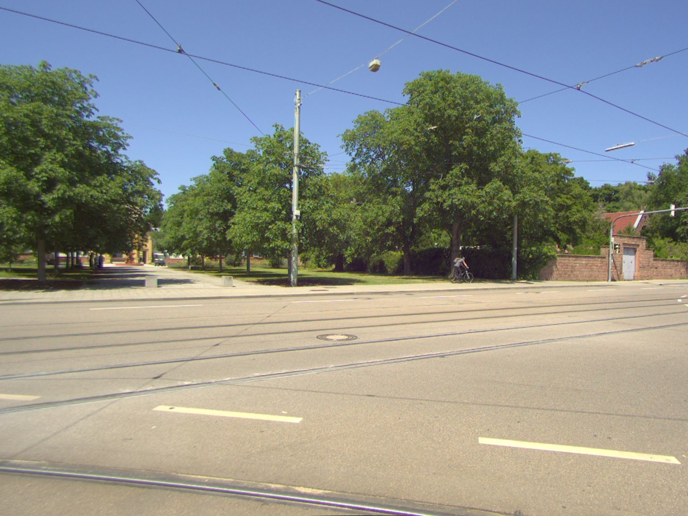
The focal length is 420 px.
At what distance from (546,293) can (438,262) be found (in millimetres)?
19723

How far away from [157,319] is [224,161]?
23266mm

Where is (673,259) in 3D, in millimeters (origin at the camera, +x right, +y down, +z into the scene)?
(33566, 170, 41567)

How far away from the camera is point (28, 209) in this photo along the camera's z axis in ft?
53.7

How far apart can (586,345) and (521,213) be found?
27.3 metres

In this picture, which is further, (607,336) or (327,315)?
(327,315)

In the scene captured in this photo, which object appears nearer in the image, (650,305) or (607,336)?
(607,336)

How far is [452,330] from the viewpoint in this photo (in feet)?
26.9

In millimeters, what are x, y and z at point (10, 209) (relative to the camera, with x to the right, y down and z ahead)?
(-12351, -1725, 16355)

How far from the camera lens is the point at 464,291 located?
17810mm

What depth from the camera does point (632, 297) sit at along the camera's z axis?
1663cm

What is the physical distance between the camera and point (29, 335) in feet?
23.3

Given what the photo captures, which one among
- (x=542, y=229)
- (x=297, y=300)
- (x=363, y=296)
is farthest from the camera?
(x=542, y=229)

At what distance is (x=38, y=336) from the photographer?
23.3 feet

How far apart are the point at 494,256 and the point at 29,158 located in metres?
29.3

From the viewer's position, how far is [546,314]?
1086cm

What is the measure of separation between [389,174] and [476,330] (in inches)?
1131

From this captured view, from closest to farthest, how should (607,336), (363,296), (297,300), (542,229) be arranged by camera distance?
(607,336) → (297,300) → (363,296) → (542,229)

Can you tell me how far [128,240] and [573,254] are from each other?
31418 mm

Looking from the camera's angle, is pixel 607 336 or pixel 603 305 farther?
pixel 603 305

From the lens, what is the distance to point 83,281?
18038 millimetres

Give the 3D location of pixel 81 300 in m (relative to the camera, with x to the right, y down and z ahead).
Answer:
(-7.13, 1.11, 11.87)

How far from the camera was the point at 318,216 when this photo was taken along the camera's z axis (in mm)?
22920
